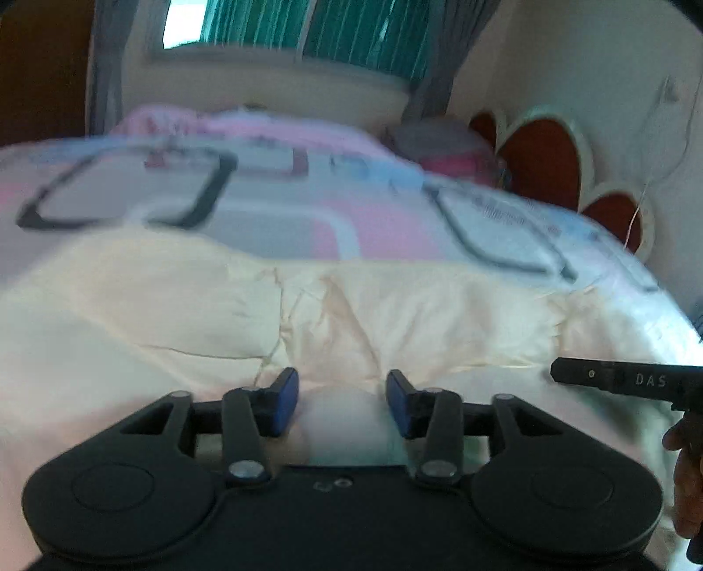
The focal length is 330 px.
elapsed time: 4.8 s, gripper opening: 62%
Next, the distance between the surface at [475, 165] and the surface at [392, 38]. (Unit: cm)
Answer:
approx. 94.1 cm
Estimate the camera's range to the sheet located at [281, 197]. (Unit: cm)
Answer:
approx. 36.6 cm
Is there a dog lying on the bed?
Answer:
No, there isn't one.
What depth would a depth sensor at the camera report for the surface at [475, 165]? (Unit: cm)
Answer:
approx. 132.9 cm
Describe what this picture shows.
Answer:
A black gripper is in front of a bed with a cream cloth and a patterned cover on it, with a curtained window behind.
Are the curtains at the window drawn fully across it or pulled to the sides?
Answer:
The grey curtains are pulled to the sides.
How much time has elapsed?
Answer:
4.8 s
